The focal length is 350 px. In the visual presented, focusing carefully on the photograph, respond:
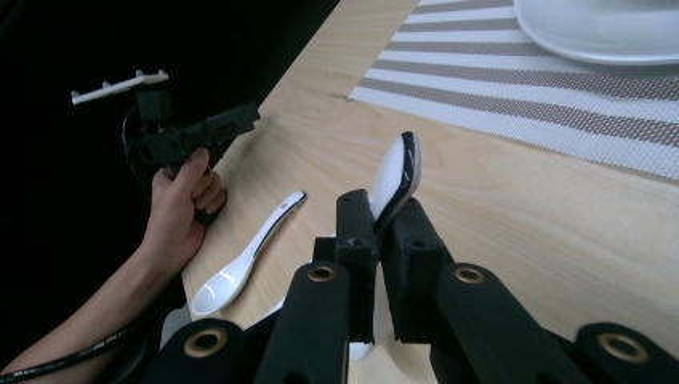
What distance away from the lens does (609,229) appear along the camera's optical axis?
14.7 cm

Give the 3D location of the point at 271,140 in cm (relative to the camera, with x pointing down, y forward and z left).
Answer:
(-6.2, 41.8, 8.1)

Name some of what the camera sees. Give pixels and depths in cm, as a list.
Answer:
- spoon (399, 168): 9.1 cm
- mat (561, 104): 18.9 cm

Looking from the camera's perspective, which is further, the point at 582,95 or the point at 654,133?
the point at 582,95

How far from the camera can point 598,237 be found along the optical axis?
0.15 meters

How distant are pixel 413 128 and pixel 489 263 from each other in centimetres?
12.1

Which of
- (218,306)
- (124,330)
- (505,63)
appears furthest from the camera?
(124,330)

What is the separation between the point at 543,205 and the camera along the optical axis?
17.0cm

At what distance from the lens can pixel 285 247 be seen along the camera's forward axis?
0.29 m

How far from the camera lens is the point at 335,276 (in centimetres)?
7.0

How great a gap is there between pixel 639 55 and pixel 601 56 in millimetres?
14

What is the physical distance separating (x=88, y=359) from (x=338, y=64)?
1.332 ft

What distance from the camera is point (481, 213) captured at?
19.0 centimetres

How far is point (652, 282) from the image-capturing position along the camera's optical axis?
130 millimetres

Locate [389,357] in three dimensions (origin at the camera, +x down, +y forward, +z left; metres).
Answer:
(0.087, 0.182, -0.027)

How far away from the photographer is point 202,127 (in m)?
0.33

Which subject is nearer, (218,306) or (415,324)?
(415,324)

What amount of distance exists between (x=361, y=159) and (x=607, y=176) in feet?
0.54
